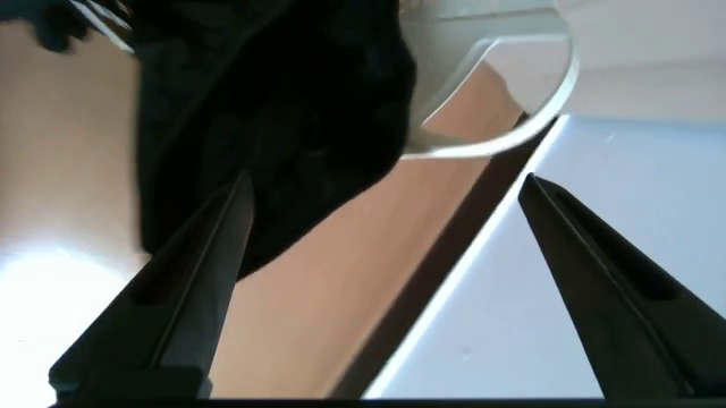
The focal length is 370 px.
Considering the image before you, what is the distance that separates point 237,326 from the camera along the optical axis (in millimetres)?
625

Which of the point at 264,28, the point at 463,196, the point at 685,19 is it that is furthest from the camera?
the point at 463,196

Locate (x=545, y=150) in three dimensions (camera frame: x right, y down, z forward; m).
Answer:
(0.329, -0.096, 0.649)

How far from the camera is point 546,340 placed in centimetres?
48.3

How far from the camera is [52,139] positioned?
482 mm

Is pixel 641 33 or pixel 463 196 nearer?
pixel 641 33

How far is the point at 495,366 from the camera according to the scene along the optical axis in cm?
52.3

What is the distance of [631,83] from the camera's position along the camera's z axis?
49.4 centimetres

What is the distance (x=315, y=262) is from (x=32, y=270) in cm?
40.4

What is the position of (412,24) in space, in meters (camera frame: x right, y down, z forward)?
(0.064, -0.217, 0.443)

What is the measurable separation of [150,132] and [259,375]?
57.5 cm

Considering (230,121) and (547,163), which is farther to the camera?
(547,163)

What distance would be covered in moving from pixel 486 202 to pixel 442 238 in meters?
0.107

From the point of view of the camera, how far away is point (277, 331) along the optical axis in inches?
25.59

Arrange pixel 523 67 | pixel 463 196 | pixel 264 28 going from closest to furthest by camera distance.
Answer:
pixel 264 28, pixel 523 67, pixel 463 196

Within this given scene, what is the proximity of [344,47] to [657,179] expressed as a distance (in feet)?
1.505

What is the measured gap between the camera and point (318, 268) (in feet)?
2.113

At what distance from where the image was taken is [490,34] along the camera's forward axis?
13.49 inches

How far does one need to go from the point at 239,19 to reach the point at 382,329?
2.020ft

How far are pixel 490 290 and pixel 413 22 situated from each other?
0.420m

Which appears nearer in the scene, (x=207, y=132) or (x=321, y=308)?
(x=207, y=132)

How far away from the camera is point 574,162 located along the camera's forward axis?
58.3 cm

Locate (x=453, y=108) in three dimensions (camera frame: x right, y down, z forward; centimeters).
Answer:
(16.4, -16.7, 64.1)
